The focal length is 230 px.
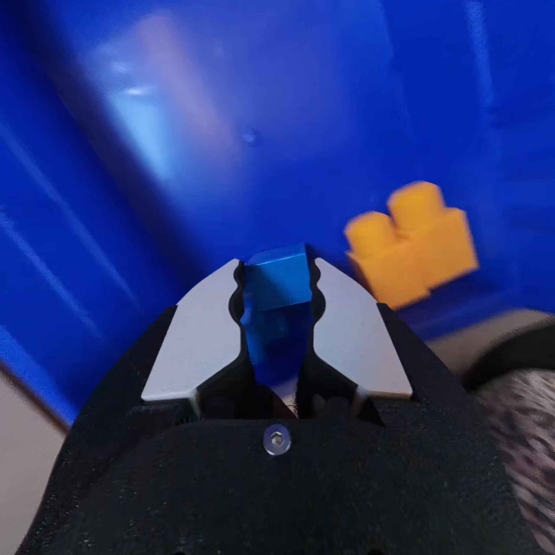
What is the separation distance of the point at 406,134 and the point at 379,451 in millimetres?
169

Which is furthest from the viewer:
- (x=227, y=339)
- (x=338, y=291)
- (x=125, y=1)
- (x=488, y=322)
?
(x=488, y=322)

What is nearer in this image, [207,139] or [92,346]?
[92,346]

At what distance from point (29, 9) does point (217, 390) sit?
0.214 metres

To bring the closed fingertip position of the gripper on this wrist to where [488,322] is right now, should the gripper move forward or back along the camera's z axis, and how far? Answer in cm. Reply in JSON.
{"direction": "forward", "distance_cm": 4.9}

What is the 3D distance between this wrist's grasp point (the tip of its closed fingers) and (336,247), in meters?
0.050

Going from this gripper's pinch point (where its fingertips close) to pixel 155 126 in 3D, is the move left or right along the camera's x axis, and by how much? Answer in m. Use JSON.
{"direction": "left", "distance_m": 0.074}

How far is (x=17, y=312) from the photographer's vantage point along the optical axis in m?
0.079

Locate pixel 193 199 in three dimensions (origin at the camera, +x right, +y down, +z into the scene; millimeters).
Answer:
(-56, -52, 155)

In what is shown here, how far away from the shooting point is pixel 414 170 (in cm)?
15.2

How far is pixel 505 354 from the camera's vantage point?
193 mm

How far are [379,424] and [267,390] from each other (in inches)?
3.88

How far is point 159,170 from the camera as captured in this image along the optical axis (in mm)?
149

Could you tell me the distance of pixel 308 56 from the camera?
13.2 cm

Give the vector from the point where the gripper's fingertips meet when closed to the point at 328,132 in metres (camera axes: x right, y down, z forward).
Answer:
(0.031, -0.081, 0.000)

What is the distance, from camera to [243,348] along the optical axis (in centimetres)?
7.5

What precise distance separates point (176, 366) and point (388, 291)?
12.6 centimetres

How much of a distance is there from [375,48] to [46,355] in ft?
0.700

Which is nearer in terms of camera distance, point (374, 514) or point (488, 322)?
point (374, 514)

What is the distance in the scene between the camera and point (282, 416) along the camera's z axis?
12.6 cm

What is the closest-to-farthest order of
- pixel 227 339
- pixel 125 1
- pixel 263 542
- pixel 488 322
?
pixel 263 542, pixel 227 339, pixel 125 1, pixel 488 322

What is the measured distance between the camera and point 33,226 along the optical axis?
93mm

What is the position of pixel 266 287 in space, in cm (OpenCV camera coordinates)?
(-0.6, 0.6, 13.9)

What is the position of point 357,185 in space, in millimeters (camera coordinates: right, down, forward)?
(53, -61, 154)

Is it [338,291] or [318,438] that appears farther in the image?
[338,291]

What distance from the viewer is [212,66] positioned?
0.132 meters

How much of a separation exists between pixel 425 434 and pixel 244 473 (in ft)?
0.136
